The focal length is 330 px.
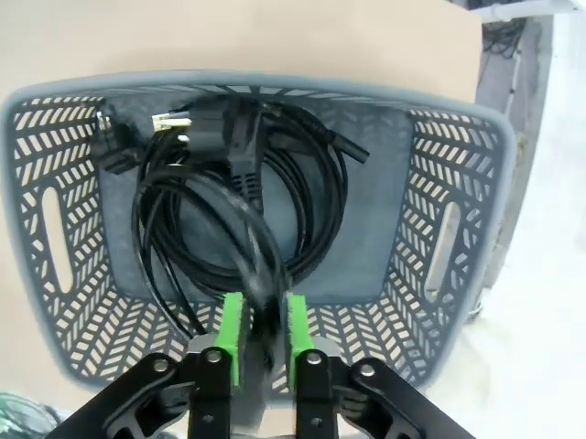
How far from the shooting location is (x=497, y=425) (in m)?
1.06

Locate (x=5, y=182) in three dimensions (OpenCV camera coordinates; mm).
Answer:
(-168, -25, 141)

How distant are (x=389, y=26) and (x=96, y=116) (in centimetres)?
26.2

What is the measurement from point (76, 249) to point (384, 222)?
0.907ft

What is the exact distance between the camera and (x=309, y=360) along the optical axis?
0.10 m

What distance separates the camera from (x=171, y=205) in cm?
27.1

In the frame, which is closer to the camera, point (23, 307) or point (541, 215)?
point (23, 307)

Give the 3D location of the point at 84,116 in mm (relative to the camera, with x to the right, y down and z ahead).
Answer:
(-168, -88, 222)

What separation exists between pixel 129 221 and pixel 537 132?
1625 millimetres

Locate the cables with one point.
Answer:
[241, 205]

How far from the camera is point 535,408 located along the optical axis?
0.95 metres

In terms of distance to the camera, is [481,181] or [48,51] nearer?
[481,181]

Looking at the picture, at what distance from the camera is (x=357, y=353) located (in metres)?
0.28

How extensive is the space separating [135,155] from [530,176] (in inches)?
62.37

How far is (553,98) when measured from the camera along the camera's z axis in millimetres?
1083

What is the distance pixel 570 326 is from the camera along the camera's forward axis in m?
0.94

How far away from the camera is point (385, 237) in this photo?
317 millimetres
